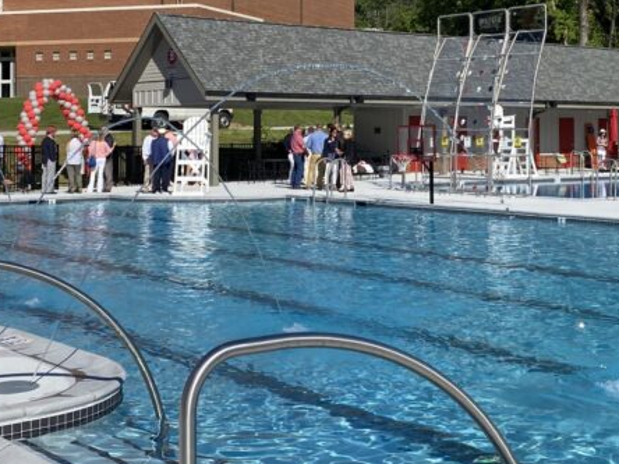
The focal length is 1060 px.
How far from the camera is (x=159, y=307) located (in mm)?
12492

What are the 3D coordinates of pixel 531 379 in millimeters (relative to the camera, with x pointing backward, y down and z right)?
(-9099, 1253, 1901)

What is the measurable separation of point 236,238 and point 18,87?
48.3 m

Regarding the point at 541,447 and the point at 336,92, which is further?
the point at 336,92

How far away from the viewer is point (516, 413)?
8144 millimetres

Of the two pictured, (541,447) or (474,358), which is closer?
(541,447)

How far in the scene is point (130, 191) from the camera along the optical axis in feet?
93.7

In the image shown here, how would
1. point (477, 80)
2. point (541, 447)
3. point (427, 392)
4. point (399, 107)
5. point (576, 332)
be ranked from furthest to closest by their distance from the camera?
1. point (399, 107)
2. point (477, 80)
3. point (576, 332)
4. point (427, 392)
5. point (541, 447)

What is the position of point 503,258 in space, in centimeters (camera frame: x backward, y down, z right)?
(-1636, 41, 302)

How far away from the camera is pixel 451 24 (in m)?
54.8

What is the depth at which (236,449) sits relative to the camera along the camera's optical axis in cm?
730

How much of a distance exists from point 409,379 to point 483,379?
0.63 meters

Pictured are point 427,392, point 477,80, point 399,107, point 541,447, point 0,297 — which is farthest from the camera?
point 399,107

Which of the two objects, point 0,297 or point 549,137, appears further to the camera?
point 549,137

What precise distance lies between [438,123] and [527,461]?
26.9 metres

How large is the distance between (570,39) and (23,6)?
37946 millimetres

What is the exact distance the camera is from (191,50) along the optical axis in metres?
31.3

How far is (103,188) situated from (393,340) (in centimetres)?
1925

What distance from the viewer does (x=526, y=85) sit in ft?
94.1

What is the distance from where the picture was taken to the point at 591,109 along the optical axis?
41.8 metres

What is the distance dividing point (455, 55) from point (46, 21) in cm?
3792

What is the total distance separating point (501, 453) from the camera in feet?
14.7

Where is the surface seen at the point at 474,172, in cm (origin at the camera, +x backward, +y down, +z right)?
(-3289, -188, 518)
